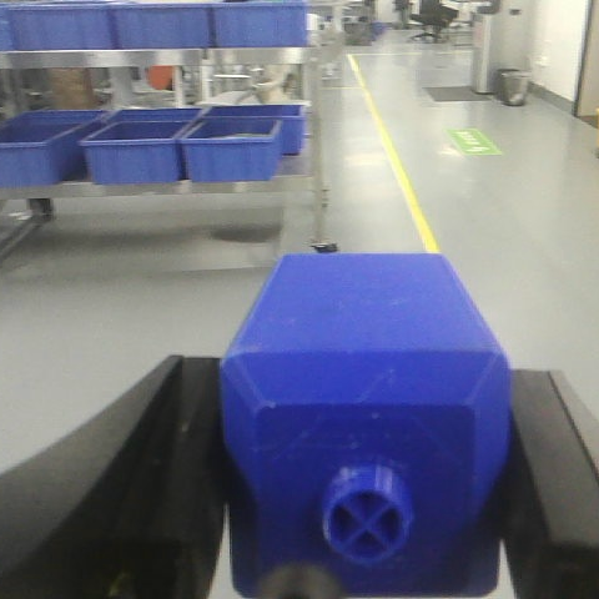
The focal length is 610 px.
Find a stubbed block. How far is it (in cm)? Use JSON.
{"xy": [362, 313], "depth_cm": 10.7}
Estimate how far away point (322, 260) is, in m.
0.156
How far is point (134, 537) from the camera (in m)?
0.079
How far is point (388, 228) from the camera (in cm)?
292.0
